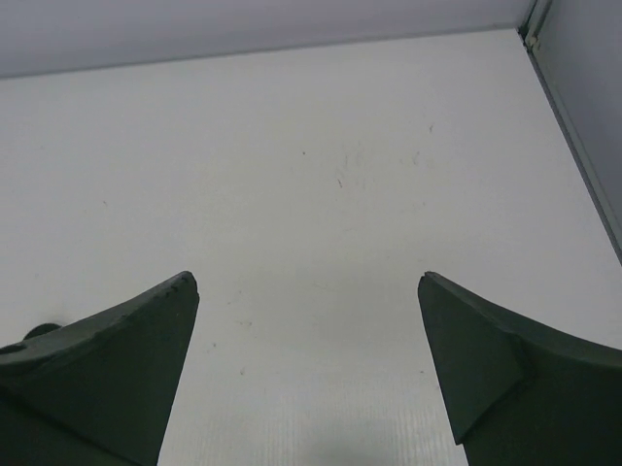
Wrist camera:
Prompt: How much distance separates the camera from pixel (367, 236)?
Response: Its depth is about 17.3 in.

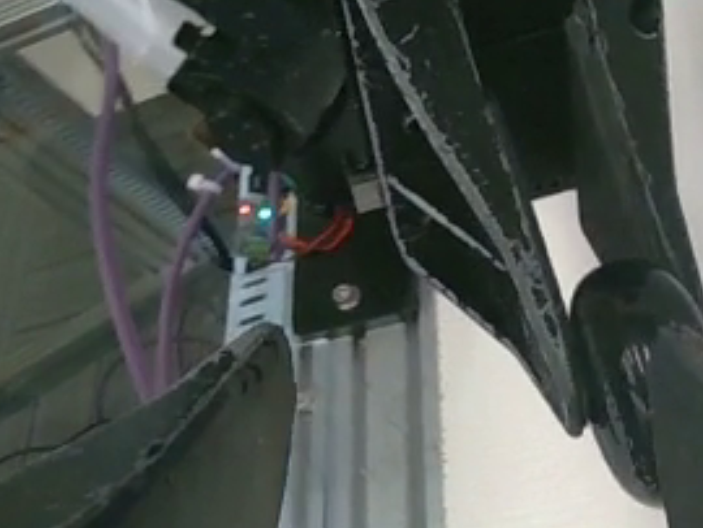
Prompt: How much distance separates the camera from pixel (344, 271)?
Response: Its depth is about 21.2 in.

